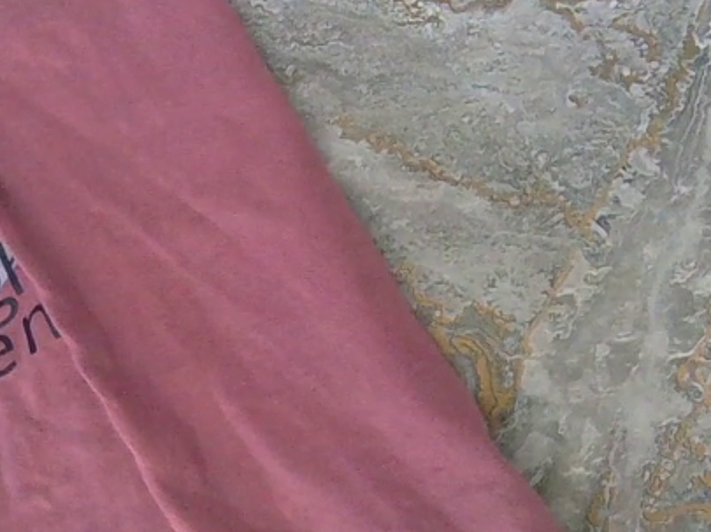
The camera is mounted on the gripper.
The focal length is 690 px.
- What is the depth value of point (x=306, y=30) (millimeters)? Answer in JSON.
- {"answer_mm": 206}
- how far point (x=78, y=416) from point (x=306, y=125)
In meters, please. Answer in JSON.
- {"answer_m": 0.109}
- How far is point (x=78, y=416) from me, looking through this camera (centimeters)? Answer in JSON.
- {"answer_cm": 19.8}
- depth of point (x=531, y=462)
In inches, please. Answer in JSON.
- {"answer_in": 6.6}
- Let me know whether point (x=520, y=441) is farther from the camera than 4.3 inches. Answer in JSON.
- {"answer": true}
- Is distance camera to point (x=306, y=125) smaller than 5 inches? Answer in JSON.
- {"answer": false}
